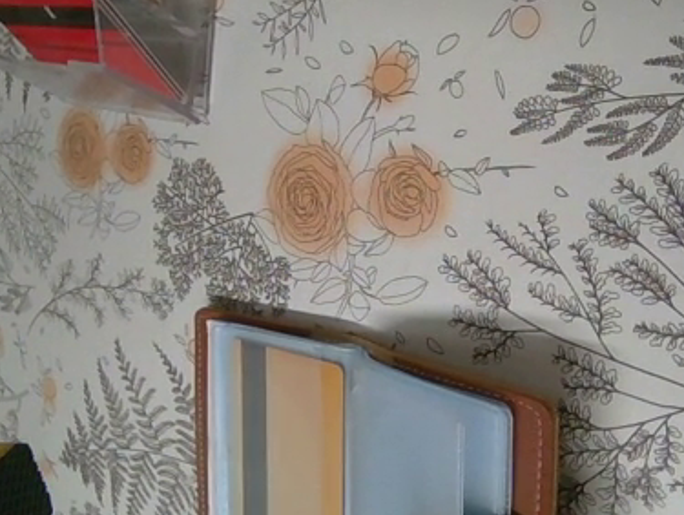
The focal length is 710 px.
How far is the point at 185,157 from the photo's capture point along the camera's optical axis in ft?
0.967

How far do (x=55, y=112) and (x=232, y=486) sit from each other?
202 mm

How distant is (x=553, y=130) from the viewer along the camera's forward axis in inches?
7.57

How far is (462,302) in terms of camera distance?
21.8 centimetres

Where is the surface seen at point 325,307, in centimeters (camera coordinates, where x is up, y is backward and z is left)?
(-1.7, -25.4, 0.5)

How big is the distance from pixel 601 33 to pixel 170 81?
0.161 metres

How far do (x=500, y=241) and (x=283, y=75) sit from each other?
0.337 feet

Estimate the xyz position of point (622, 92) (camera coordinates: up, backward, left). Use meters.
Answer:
(0.043, -0.179, -0.073)

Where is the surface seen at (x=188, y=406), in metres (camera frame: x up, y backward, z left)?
(-0.062, -0.311, 0.064)

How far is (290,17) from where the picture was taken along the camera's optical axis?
0.819ft

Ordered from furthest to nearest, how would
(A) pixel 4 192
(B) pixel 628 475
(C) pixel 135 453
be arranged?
(A) pixel 4 192, (C) pixel 135 453, (B) pixel 628 475

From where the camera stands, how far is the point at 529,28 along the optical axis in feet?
0.632

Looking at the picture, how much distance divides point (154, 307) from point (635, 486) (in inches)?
8.25

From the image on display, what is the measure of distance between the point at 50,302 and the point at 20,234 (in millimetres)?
43

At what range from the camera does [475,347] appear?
0.217m

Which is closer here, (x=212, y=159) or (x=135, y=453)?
(x=212, y=159)

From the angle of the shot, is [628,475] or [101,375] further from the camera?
[101,375]

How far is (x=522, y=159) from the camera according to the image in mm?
199

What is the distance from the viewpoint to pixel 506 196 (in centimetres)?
20.4

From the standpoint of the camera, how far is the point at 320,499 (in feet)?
0.819

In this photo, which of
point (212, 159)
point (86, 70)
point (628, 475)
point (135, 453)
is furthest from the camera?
point (135, 453)

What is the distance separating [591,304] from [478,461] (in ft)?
0.169

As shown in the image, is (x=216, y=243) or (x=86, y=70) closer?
(x=86, y=70)
